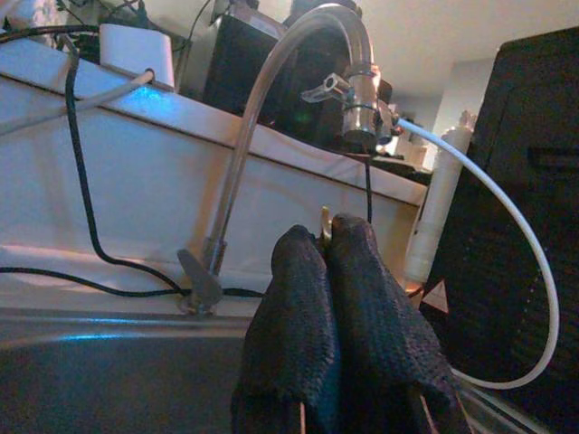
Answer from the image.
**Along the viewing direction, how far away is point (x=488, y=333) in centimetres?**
Approx. 43 cm

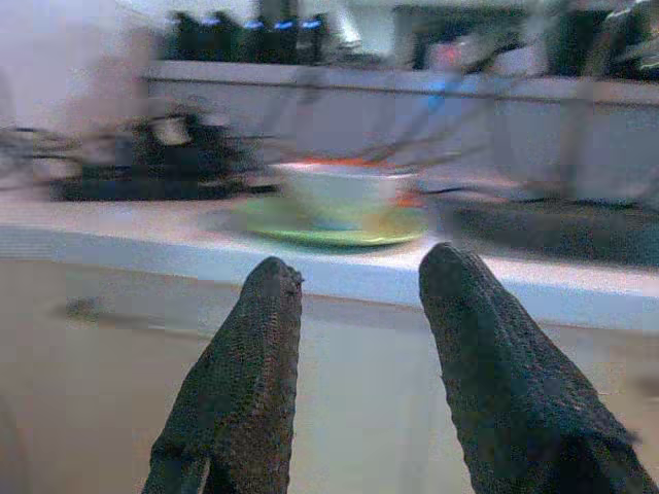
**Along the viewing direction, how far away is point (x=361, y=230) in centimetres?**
Approx. 47 cm

